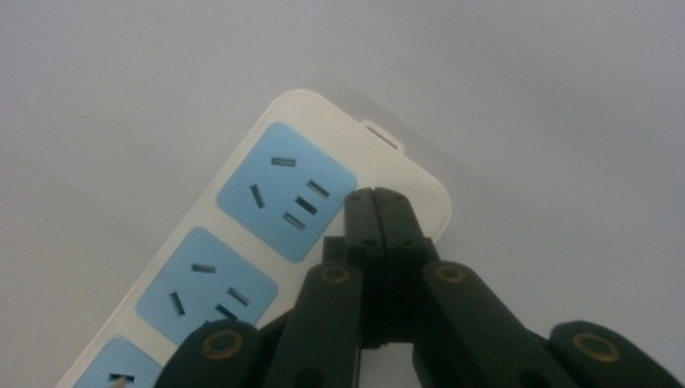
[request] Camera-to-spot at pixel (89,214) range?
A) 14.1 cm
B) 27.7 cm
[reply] A
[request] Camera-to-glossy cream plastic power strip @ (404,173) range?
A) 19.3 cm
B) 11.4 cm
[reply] B
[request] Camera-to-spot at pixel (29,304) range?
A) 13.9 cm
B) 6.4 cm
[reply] A
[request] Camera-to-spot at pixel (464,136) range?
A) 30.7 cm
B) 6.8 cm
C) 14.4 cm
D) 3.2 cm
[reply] C
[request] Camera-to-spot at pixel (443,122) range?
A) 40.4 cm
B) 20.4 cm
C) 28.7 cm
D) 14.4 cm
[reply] D
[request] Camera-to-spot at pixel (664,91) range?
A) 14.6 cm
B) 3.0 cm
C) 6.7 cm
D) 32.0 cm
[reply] A
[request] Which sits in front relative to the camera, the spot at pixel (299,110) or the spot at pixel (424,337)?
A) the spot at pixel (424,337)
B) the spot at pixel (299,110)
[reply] A
